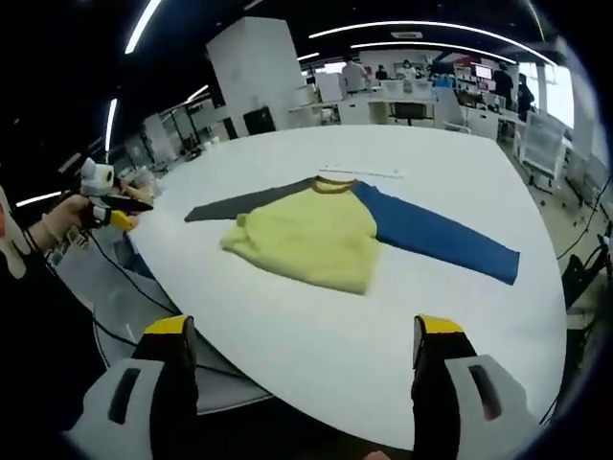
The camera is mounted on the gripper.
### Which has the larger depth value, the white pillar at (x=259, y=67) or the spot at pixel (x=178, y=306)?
The white pillar at (x=259, y=67)

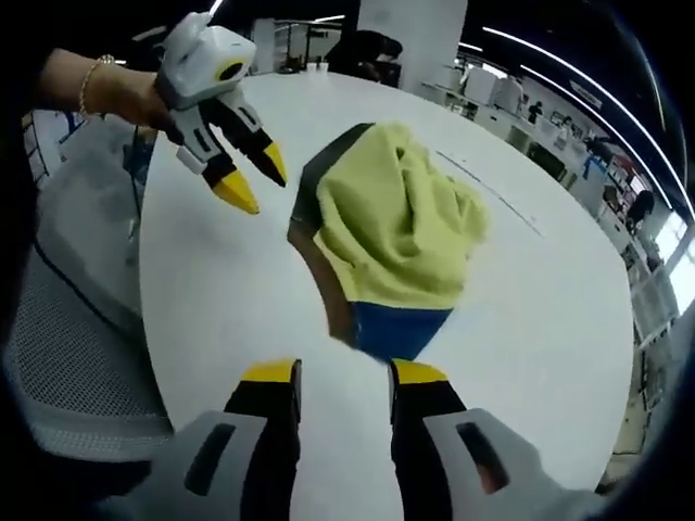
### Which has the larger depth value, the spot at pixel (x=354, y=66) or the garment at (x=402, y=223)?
The spot at pixel (x=354, y=66)

